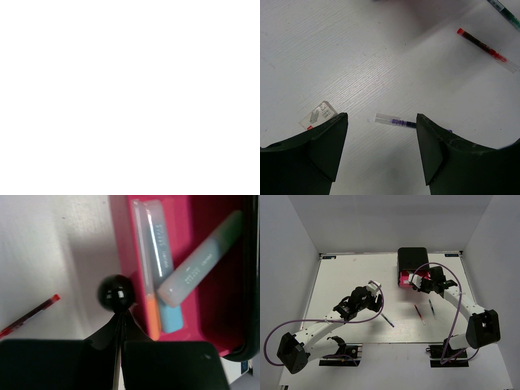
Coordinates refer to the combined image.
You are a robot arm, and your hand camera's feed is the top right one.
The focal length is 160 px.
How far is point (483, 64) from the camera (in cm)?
31.6
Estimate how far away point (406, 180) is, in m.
0.28
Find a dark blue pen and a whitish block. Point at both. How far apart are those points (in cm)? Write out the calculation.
Dark blue pen: pixel (396, 121), depth ≈ 28.5 cm
Whitish block: pixel (318, 115), depth ≈ 26.2 cm
Offset in the image plane ≈ 13.0 cm
Depth offset = 28.5 - 26.2 = 2.3 cm
Straight-line distance = sqrt(offset in the image plane^2 + depth offset^2) = sqrt(13.0^2 + 2.3^2) = 13.2 cm
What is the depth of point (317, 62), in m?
0.29
